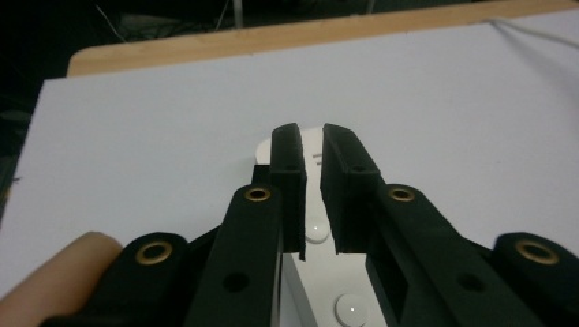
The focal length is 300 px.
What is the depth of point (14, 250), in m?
0.179
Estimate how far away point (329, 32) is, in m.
0.438
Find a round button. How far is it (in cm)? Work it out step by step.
Position in the image: (350, 308)
Edge pixels: (335, 310), (366, 310)
Apparent span = 366 - 335 = 31 px
Actual span ≈ 1.4 cm
Distance = focal length * actual span / apparent span = 300 * 1.4 / 31 = 13.5 cm
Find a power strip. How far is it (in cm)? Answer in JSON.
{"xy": [332, 290], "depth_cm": 13.7}
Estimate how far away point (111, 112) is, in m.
0.266
